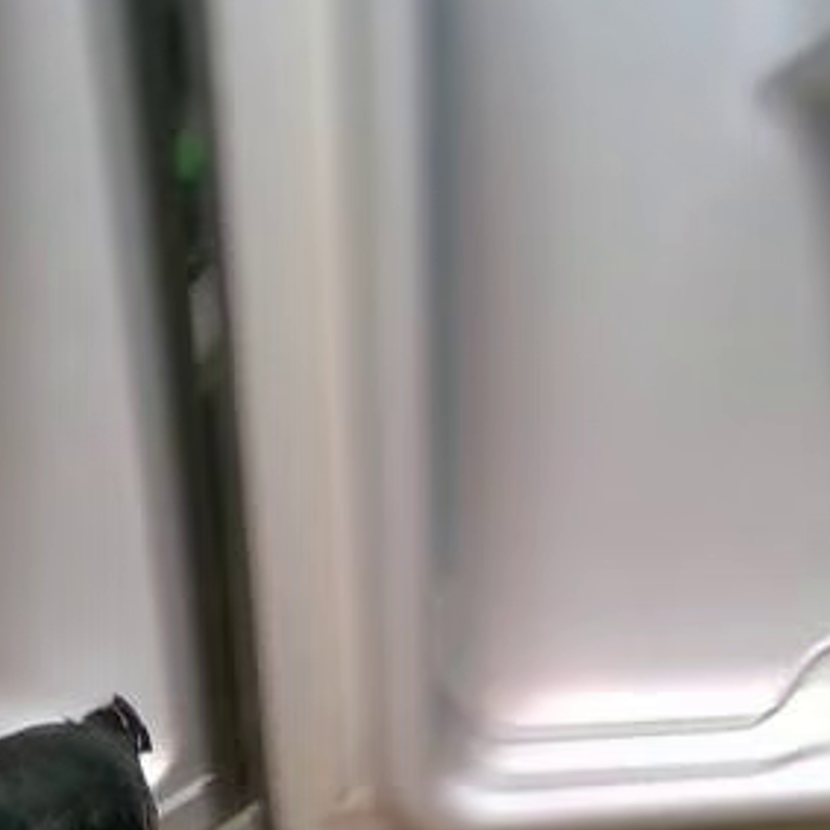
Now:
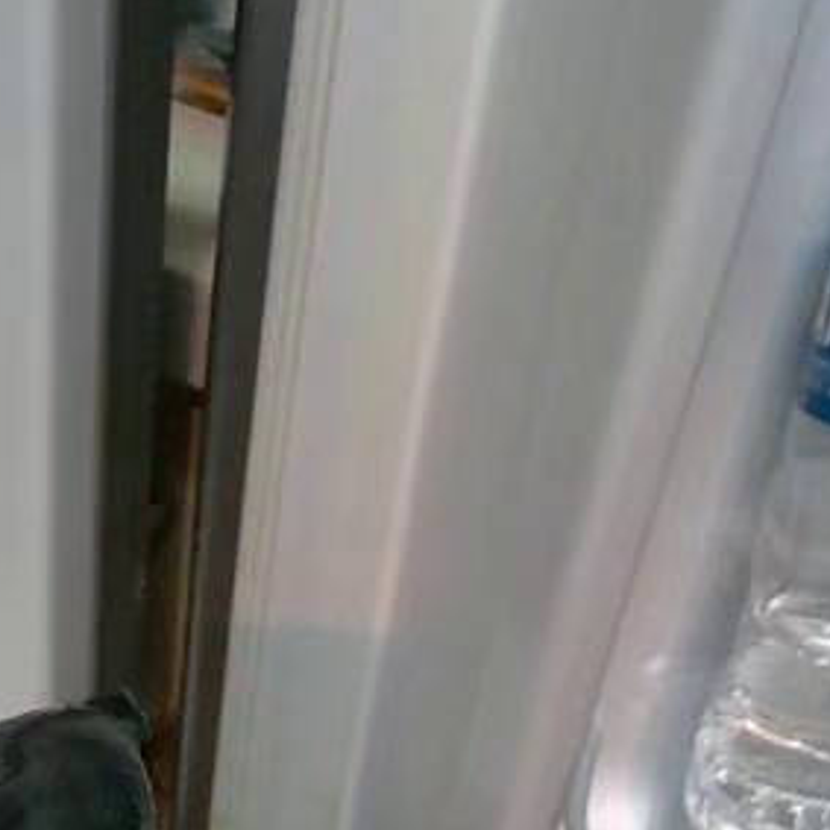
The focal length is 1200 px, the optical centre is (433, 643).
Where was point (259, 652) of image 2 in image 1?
[273, 618]
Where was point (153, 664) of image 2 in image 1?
[225, 643]
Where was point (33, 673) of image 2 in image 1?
[153, 655]
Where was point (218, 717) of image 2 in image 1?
[259, 668]
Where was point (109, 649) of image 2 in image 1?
[198, 636]
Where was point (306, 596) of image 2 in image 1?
[291, 576]
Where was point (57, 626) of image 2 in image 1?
[163, 621]
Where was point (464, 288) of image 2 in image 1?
[332, 369]
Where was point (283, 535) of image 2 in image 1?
[271, 538]
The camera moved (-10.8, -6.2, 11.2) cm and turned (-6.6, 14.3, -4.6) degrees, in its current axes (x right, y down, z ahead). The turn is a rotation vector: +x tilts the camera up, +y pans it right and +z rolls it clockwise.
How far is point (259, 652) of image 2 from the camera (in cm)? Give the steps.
In image 1: (273, 618)
Lens distortion: small
With the camera's turn undone = (273, 618) rotated by (6.6, -14.3, 4.6) degrees = (-44, 445)
Shift in x = -44 - 259 = -303 px
Pixels from centre = -44 - 433 = -477 px
Depth = (focal length * move right - pixels from centre * move ahead) / shift = (1200 * (-10.8) - (-477) * 11.2) / (-303) = (-12960 - (-5342.4)) / (-303) = -7617.6 / (-303) = 25.1 cm
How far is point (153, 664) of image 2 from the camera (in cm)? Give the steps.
In image 1: (225, 643)
Lens distortion: small
With the camera's turn undone = (225, 643) rotated by (6.6, -14.3, 4.6) degrees = (-101, 467)
Shift in x = -101 - 153 = -254 px
Pixels from centre = -101 - 433 = -534 px
Depth = (focal length * move right - pixels from centre * move ahead) / shift = (1200 * (-10.8) - (-534) * 11.2) / (-254) = (-12960 - (-5980.8)) / (-254) = -6979.2 / (-254) = 27.5 cm
